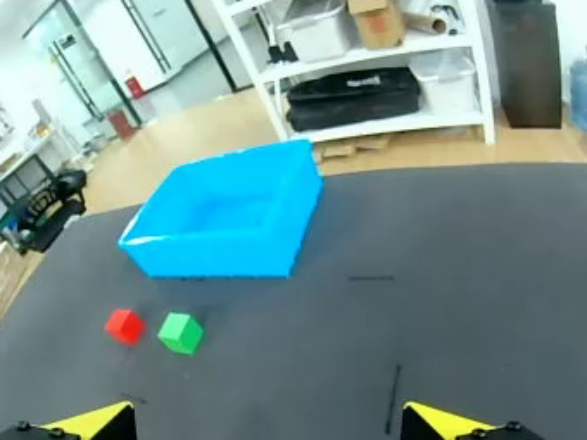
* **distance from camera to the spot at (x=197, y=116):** 353.3 centimetres.
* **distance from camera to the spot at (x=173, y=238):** 38.9 centimetres.
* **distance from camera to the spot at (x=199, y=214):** 54.5 centimetres.
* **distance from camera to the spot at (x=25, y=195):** 272.8 centimetres.
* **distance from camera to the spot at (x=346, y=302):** 33.3 centimetres.
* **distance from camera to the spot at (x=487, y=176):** 39.5 centimetres.
